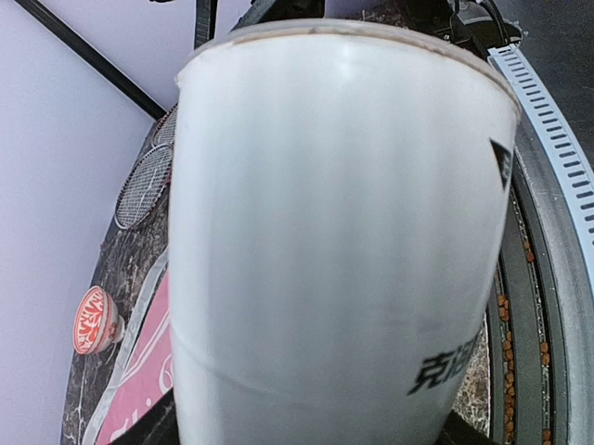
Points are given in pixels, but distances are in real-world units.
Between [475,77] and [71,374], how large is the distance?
732mm

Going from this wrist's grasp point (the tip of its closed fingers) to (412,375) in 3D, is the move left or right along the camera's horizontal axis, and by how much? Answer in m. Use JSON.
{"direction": "right", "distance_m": 0.022}

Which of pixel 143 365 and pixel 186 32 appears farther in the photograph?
pixel 186 32

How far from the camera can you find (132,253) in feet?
1.76

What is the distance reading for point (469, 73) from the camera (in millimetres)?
48

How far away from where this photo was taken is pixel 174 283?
63 millimetres

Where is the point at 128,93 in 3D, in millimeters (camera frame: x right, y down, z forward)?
(-470, -383, 799)

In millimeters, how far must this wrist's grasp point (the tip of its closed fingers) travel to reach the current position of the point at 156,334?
343

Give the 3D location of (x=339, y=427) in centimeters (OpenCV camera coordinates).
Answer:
(1.0, 4.0, 5.3)

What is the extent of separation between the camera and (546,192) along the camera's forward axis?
0.21 meters

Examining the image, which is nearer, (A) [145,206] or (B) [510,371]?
(B) [510,371]

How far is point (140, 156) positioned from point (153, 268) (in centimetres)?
44.6

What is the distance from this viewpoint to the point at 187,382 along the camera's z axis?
2.46 inches

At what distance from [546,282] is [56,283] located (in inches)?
31.19

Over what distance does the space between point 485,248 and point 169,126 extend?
0.79 metres

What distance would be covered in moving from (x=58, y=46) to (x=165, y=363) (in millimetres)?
843

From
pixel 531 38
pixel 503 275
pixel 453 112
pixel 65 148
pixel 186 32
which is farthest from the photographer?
pixel 186 32

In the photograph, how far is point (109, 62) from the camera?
73.2 cm

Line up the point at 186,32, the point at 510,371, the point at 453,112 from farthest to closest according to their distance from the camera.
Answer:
1. the point at 186,32
2. the point at 510,371
3. the point at 453,112

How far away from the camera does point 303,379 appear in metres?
0.05

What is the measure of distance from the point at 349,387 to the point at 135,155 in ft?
2.95

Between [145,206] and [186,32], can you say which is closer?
[145,206]

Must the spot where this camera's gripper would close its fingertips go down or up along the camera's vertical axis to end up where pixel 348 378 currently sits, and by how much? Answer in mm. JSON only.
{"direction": "up", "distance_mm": 26}

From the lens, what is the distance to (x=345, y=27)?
0.04 metres

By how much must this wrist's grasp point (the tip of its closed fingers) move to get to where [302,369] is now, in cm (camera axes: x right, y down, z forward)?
(0.0, -2.8, -4.0)

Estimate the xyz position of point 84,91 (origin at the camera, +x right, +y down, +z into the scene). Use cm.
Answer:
(-54.6, -35.4, 68.1)

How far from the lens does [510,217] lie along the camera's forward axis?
22.2cm
